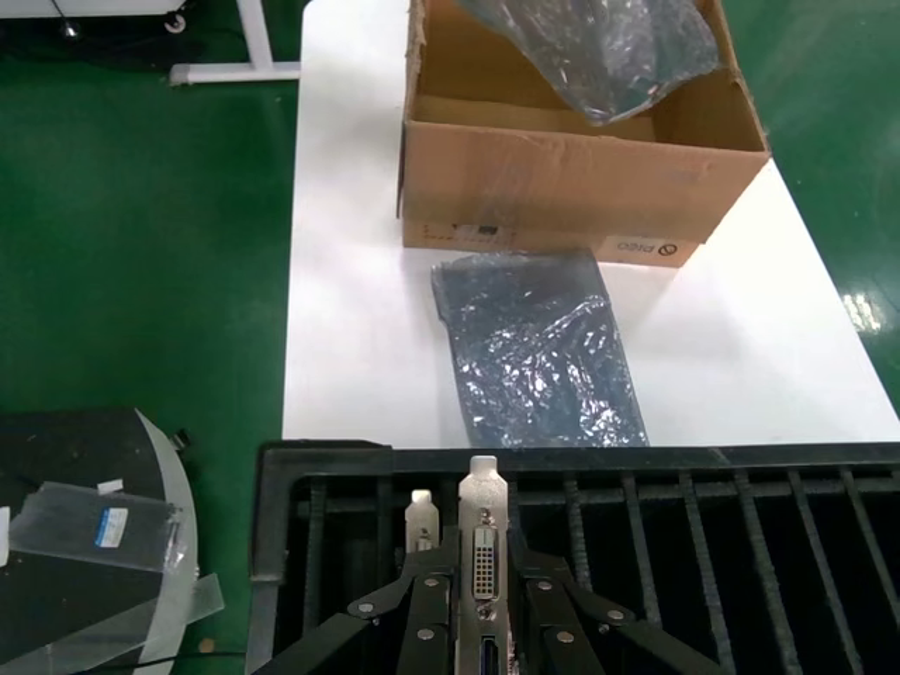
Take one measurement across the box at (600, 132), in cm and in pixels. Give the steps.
Actual size: about 31.3 cm
Opposite edges: (404, 132), (762, 132)
Apparent size = 762 - 404 = 358 px
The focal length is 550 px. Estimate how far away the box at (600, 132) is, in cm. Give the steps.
Depth = focal length * actual size / apparent size = 550 * 31.3 / 358 = 48.1 cm
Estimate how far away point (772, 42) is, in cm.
207.6
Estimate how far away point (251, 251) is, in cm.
135.6
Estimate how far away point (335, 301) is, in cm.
54.2
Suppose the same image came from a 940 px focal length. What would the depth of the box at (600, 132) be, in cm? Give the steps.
Depth = focal length * actual size / apparent size = 940 * 31.3 / 358 = 82.2 cm
